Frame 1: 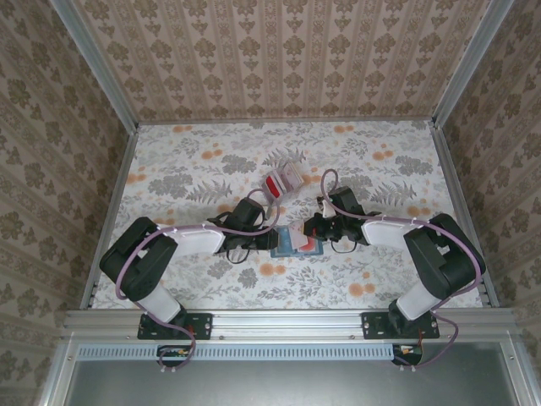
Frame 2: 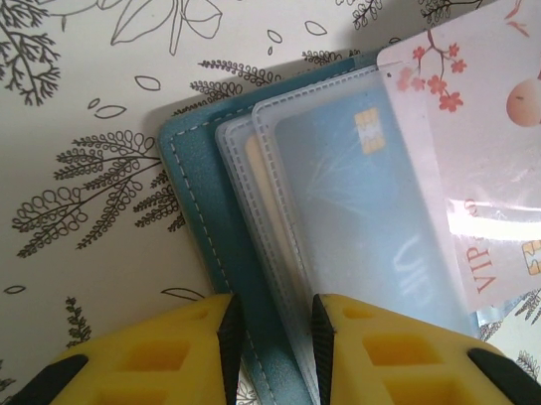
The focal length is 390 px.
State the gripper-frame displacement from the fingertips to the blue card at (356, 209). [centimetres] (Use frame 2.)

right by 2.0 centimetres, up by 2.0 centimetres and forward by 1.4 centimetres

